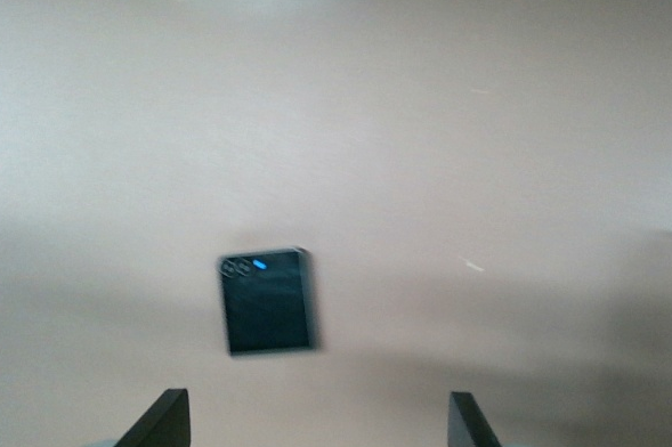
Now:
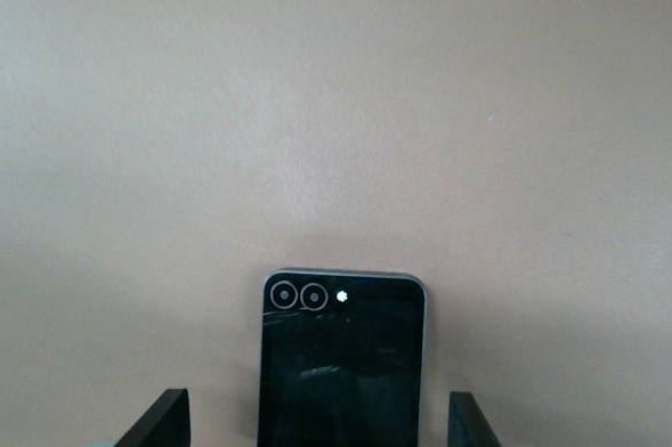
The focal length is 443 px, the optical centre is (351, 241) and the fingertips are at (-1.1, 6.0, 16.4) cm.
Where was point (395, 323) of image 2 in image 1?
[289, 276]
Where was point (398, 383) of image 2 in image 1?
[295, 306]
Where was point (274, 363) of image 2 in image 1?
[229, 307]
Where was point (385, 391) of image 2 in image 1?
[291, 315]
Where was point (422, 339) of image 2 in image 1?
[302, 279]
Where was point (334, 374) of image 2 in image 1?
[262, 309]
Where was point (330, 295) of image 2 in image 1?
[252, 265]
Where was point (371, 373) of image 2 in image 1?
[282, 305]
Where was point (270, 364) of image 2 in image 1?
[227, 308]
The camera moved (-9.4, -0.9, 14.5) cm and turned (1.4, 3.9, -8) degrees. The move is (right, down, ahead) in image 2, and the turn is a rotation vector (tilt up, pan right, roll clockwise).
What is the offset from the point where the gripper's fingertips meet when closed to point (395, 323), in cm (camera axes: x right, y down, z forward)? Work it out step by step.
Match in image 1: (289, 276)
Lens distortion: small
Without the rotation = (289, 276) rotated by (-1.4, -3.9, 8) degrees = (253, 276)
Shift in x = 253 - 395 = -142 px
Pixels from centre = 253 - 351 = -98 px
Depth = (focal length × move right - pixels from centre × move ahead) / shift = (443 × (-9.4) - (-98) × 14.5) / (-142) = (-4164.2 - (-1421)) / (-142) = -2743.2 / (-142) = 19.3 cm
Right of the camera = (x - centre x) × depth / focal length = (395 - 351) × 19.3 / 443 = 1.9 cm
Down from the camera = (y - centre y) × depth / focal length = (323 - 241) × 19.3 / 443 = 3.6 cm
Offset = (right, down, depth) - fingertips = (1.9, 3.6, 19.3) - (-1.1, 6.0, 16.4) = (3.0, -2.4, 2.9) cm
Would closing now pinch that exact spot? no
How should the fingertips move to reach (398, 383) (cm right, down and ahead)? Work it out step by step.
Match in image 1: (295, 306)
Lens distortion: small
Without the rotation = (295, 306) rotated by (-1.4, -3.9, 8) degrees = (254, 307)
Shift in x = 254 - 398 = -144 px
Pixels from centre = 254 - 351 = -97 px
Depth = (focal length × move right - pixels from centre × move ahead) / shift = (443 × (-9.4) - (-97) × 14.5) / (-144) = (-4164.2 - (-1406.5)) / (-144) = -2757.7 / (-144) = 19.2 cm
Right of the camera = (x - centre x) × depth / focal length = (398 - 351) × 19.2 / 443 = 2.0 cm
Down from the camera = (y - centre y) × depth / focal length = (383 - 241) × 19.2 / 443 = 6.2 cm
Offset = (right, down, depth) - fingertips = (2.0, 6.2, 19.2) - (-1.1, 6.0, 16.4) = (3.1, 0.2, 2.8) cm
Would closing now pinch that exact spot? no
